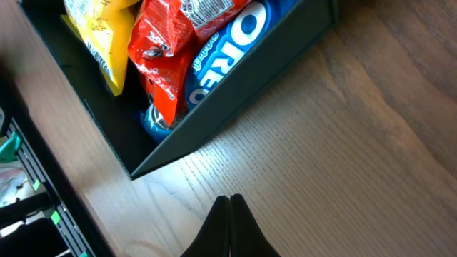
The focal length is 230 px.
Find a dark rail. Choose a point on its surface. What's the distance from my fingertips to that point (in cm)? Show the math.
Where the fingertips would meet: at (225, 212), depth ≈ 9.5 cm
Dark rail: at (43, 206), depth ≈ 36.4 cm
Forward = object depth - fingertip depth = 36.4 - 9.5 = 26.9 cm
Right of the fingertips ≈ -29.0 cm
Down from the fingertips ≈ 9.1 cm
Straight-line distance = √(forward² + right² + down²) = √(26.9² + (-29.0)² + 9.1²) = 40.6 cm
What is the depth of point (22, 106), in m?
0.403
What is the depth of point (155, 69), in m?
0.168
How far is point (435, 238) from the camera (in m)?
0.163
